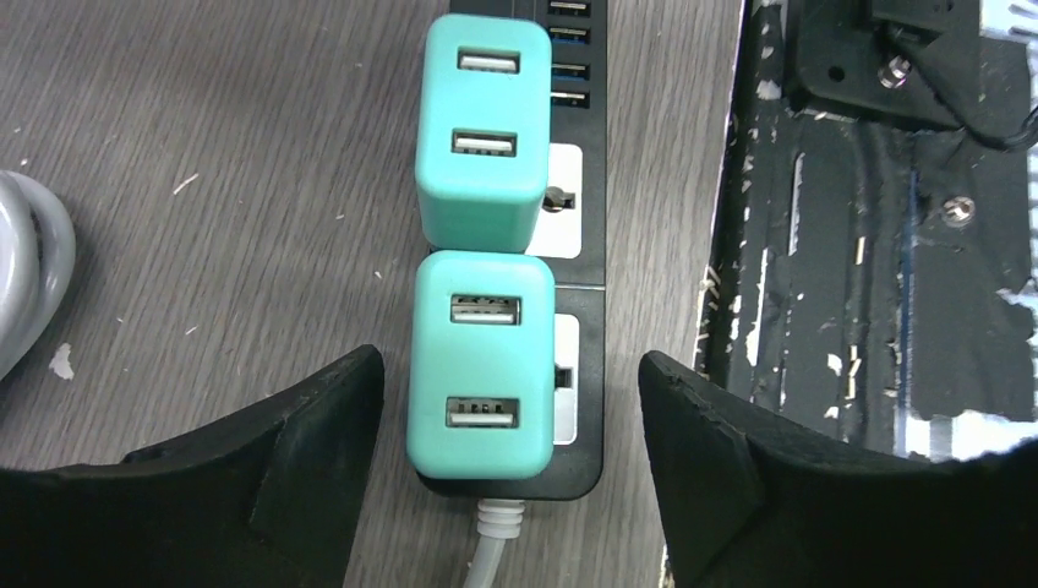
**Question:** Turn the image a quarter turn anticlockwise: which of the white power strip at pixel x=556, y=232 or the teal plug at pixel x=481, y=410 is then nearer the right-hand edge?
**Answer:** the teal plug

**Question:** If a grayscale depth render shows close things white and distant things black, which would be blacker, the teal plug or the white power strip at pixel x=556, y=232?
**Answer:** the white power strip

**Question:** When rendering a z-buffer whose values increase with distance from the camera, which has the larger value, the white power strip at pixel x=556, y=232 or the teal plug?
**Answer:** the white power strip

